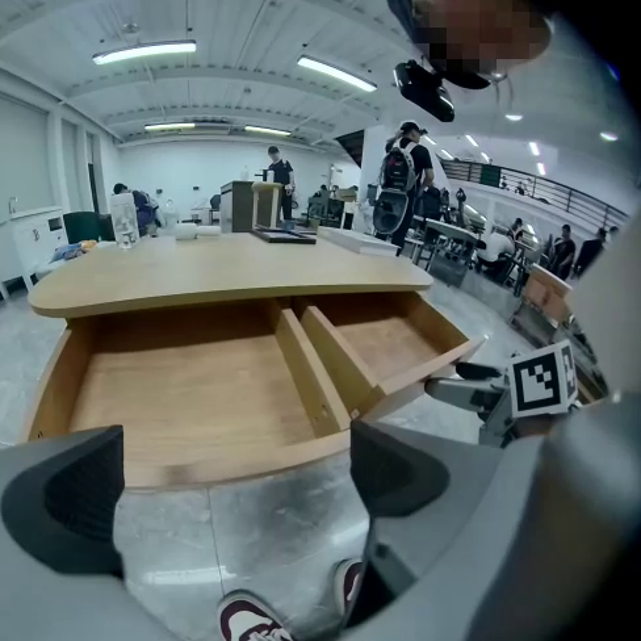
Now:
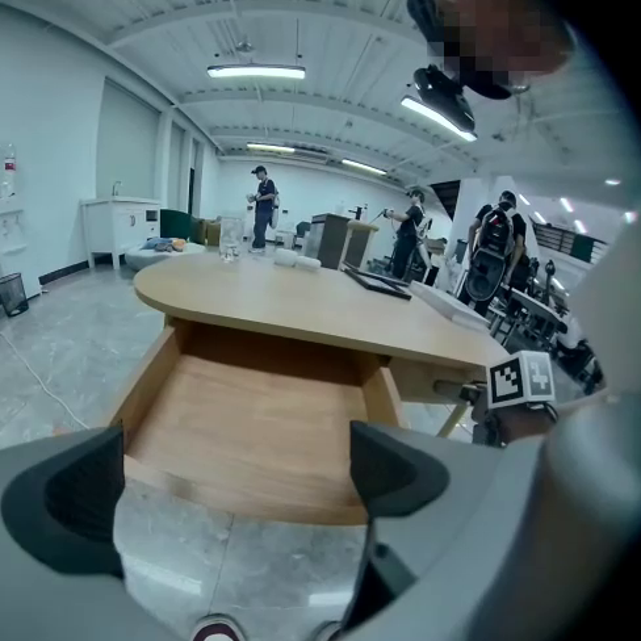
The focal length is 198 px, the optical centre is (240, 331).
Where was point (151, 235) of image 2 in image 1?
[59, 245]
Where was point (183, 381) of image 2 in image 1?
[97, 380]
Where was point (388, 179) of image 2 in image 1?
[293, 139]
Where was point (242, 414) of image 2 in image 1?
[159, 393]
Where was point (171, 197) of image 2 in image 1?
[73, 199]
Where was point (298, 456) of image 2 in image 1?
[222, 416]
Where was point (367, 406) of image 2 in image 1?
[282, 350]
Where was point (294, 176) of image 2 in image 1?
[199, 151]
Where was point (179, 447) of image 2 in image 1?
hidden
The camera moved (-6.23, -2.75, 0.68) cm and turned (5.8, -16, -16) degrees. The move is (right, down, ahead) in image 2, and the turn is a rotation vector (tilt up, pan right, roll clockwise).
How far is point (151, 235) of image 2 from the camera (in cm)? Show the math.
Match in image 1: (59, 245)
Lens distortion: too large to triangulate
Depth by eye ≈ 242.8 cm
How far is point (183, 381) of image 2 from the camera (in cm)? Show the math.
Match in image 1: (97, 380)
Lens distortion: too large to triangulate
Depth by eye ≈ 29.0 cm
